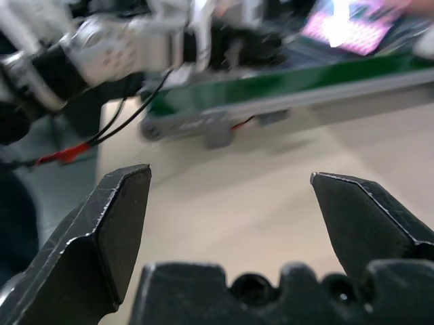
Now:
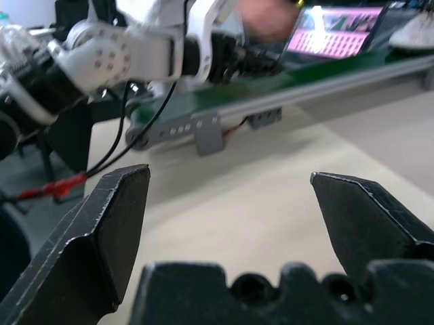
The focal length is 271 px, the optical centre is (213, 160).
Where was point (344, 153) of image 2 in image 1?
[343, 161]
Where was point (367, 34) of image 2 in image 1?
[390, 26]
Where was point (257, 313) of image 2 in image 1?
on the gripper
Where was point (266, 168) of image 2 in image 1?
[267, 168]
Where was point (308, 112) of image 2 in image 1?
[315, 112]
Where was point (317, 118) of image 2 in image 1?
[322, 120]
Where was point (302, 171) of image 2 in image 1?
[300, 176]
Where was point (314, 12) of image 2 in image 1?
out of view
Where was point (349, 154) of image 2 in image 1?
[347, 162]
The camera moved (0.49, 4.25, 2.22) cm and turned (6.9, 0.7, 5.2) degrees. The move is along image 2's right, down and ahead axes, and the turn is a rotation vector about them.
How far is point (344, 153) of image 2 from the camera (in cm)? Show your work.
In image 1: (343, 161)
Lens distortion: small
Corrected for the turn = (343, 161) rotated by (-6.9, -0.7, -5.2) degrees = (341, 182)
Parallax in y = 182 - 153 = 29 px
Pixels from centre = 182 - 160 = 22 px
Depth = (focal length * move down - pixels from centre * move ahead) / parallax = (271 * 4.25 - 22 * 2.22) / 29 = (1151.75 - 48.84) / 29 = 1102.91 / 29 = 38.0 cm
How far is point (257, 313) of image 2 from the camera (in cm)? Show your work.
In image 1: it moves with the camera, so can't triangulate
Estimated depth ≈ 4.2 cm
